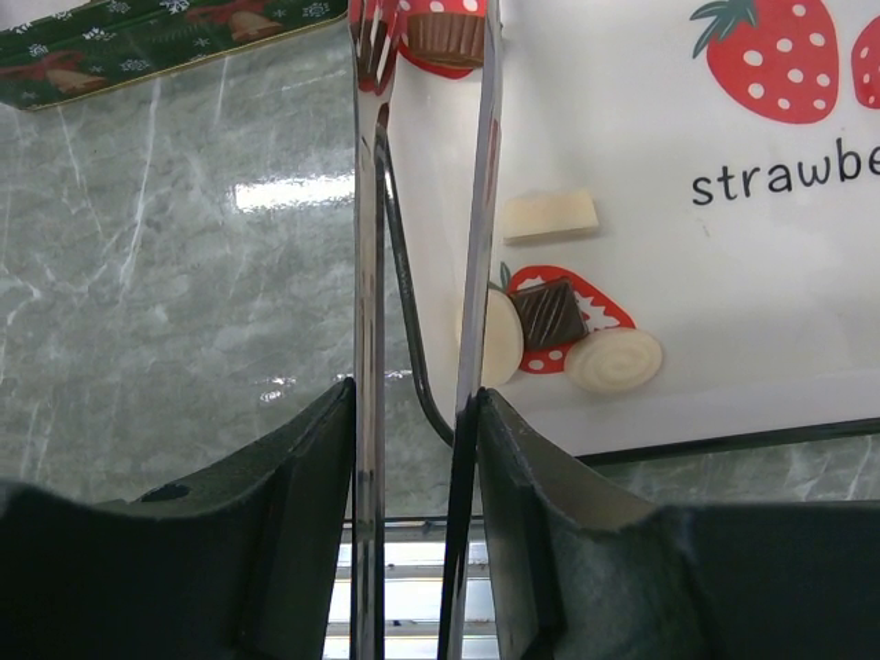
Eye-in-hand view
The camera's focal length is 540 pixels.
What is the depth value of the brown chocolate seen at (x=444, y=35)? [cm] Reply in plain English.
The estimated depth of the brown chocolate seen at (x=444, y=35) from the camera is 20.2 cm.
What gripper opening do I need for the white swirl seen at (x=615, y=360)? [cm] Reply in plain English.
The true width of the white swirl seen at (x=615, y=360) is 2.7 cm.
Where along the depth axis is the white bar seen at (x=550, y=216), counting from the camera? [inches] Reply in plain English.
The white bar seen at (x=550, y=216) sits 8.1 in from the camera.
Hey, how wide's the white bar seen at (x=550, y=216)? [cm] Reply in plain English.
Measured across, the white bar seen at (x=550, y=216) comes to 1.6 cm.
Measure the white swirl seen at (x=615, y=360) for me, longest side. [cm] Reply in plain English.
At its longest, the white swirl seen at (x=615, y=360) measures roughly 4.0 cm.
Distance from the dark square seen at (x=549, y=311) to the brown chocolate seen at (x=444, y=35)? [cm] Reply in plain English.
Straight-line distance, the brown chocolate seen at (x=444, y=35) to the dark square seen at (x=549, y=311): 11.3 cm.
